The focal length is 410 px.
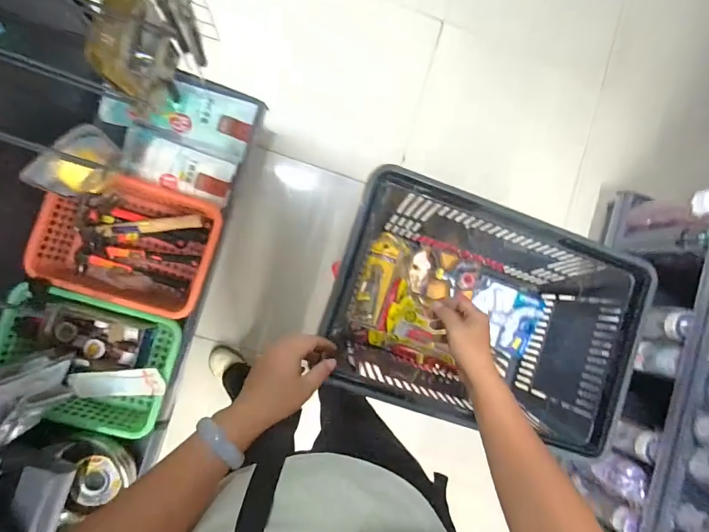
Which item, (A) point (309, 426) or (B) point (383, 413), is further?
(A) point (309, 426)

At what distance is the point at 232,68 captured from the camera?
4.297ft

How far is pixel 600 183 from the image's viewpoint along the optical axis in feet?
4.17

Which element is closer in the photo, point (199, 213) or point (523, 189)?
point (199, 213)

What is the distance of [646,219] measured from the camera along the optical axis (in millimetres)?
1114

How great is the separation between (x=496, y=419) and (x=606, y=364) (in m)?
0.30

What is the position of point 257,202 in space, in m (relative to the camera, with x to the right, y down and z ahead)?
(-0.275, -0.179, 1.195)

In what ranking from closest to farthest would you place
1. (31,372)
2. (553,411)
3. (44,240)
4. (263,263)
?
(553,411) < (31,372) < (44,240) < (263,263)

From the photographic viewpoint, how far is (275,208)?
1198 mm

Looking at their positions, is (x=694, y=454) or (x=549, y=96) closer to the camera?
(x=694, y=454)

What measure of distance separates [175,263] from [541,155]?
47.01 inches

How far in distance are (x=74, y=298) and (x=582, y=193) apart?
1476 mm

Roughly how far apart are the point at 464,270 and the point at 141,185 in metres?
0.78

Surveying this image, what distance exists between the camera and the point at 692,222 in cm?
96.1

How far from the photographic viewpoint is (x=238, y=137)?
1.08 meters

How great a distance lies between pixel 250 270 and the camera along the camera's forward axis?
1.21 metres

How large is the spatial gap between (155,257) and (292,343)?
0.73 metres

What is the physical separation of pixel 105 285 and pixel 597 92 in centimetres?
147.0

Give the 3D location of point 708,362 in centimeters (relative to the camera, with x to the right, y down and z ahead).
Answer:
(77.2, 21.0, 83.0)

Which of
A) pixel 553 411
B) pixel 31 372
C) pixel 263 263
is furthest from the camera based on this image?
pixel 263 263

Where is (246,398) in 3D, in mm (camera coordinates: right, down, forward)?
(-107, 134, 410)

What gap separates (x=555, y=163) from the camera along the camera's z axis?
1.34 metres

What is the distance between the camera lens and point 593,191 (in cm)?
129.1
